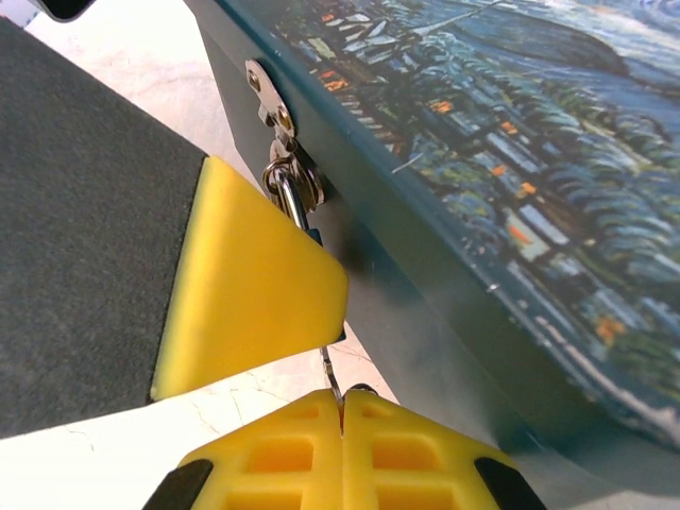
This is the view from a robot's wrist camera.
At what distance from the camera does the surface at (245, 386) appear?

~0.178 m.

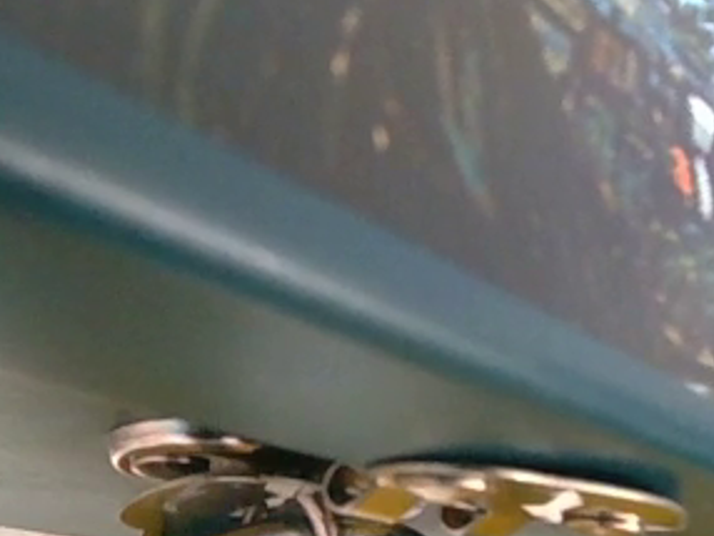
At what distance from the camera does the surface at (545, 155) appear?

~0.061 m.

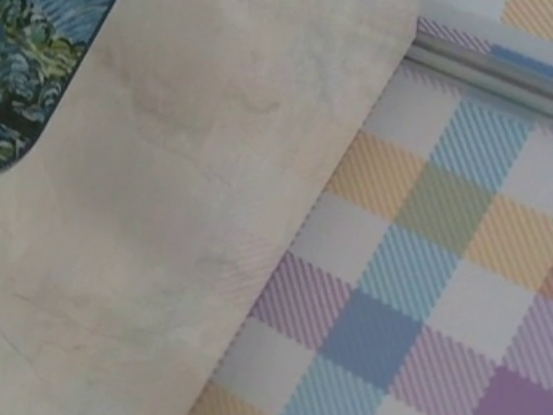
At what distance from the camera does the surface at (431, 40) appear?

~0.784 m.

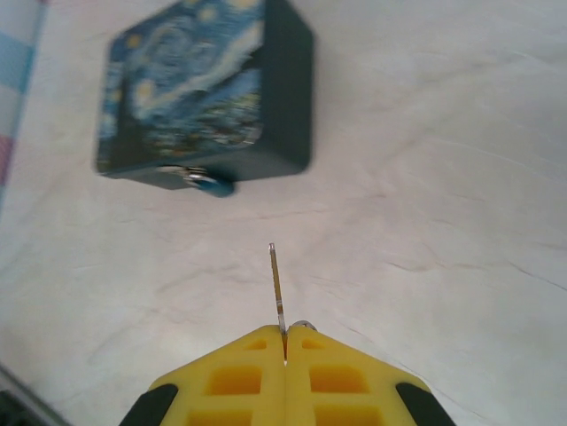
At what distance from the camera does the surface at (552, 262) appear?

~0.181 m.

